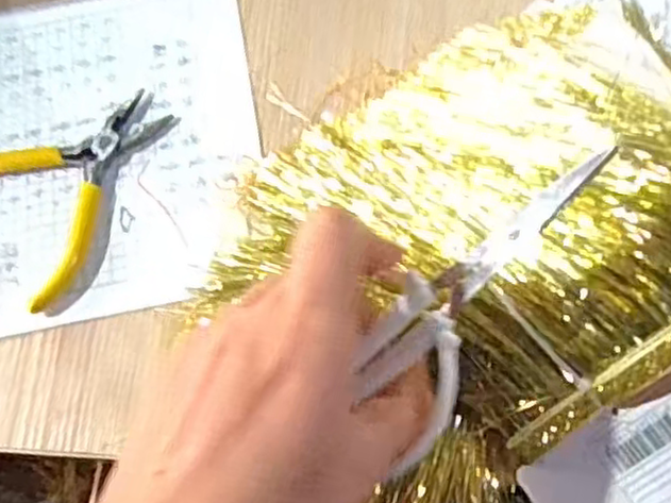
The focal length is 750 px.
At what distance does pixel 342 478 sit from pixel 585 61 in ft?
0.623

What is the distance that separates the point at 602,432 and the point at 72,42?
0.325 m

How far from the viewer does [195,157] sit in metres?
0.374

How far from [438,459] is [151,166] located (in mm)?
195

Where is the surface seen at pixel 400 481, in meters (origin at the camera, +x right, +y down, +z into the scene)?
(0.027, 0.093, 0.306)

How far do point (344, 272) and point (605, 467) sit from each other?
0.142 metres

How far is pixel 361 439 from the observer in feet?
0.786

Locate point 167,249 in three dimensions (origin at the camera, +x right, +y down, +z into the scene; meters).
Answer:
(-0.078, -0.001, 0.355)

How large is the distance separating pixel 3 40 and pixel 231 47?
12.5cm

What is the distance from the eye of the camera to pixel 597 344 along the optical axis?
278 mm

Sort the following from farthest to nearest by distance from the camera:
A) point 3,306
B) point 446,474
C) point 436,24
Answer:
point 436,24 > point 3,306 > point 446,474

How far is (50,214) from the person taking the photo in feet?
1.213

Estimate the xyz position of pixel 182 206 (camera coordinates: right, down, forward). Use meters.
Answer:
(-0.073, -0.022, 0.363)

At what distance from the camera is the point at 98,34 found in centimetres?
40.5

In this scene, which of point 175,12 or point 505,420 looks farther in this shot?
point 175,12

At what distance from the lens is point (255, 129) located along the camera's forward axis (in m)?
0.375

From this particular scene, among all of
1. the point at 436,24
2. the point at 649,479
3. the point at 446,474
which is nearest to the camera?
the point at 649,479

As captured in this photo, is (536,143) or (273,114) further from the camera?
(273,114)

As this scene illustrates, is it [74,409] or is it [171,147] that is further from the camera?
[171,147]

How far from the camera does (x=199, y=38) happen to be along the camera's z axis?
401mm

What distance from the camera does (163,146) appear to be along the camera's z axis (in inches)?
14.83

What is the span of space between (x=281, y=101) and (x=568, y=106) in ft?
0.483

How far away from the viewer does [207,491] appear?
20.9 centimetres
